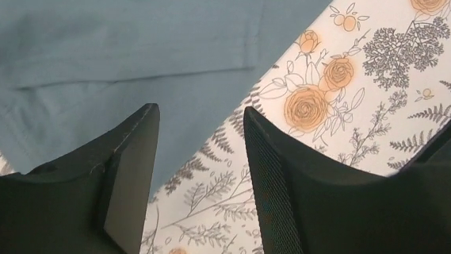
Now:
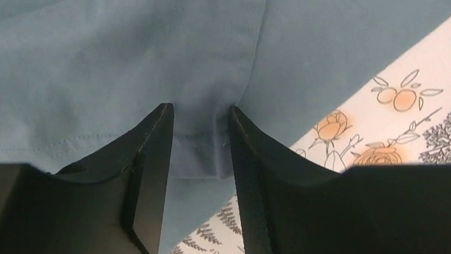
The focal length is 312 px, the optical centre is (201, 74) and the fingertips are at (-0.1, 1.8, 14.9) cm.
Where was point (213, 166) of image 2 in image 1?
[236, 60]
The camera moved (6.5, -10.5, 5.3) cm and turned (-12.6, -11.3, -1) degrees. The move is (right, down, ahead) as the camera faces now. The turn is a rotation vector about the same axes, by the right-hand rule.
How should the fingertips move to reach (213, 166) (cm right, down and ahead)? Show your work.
Same point in image 1: (236, 60)
Lens distortion: small
With the camera's turn undone = (236, 60) rotated by (12.6, 11.3, 1) degrees = (304, -12)
Disparity in y = -12 - 166 = -178 px
Pixels from centre = -12 - 74 = -86 px
Depth = (focal length × move down - pixels from centre × move ahead) / disparity = (312 × (-10.5) - (-86) × 5.3) / (-178) = (-3276 - (-455.8)) / (-178) = -2820.2 / (-178) = 15.8 cm
Right of the camera = (x - centre x) × depth / focal length = (213 - 201) × 15.8 / 312 = 0.6 cm
Down from the camera = (y - centre y) × depth / focal length = (166 - 74) × 15.8 / 312 = 4.7 cm
From the fingertips = (right, down, depth) - fingertips = (0.6, 4.7, 15.8) - (-0.1, 1.8, 14.9) = (0.7, 2.9, 0.9) cm
Would closing now pinch that exact spot? no
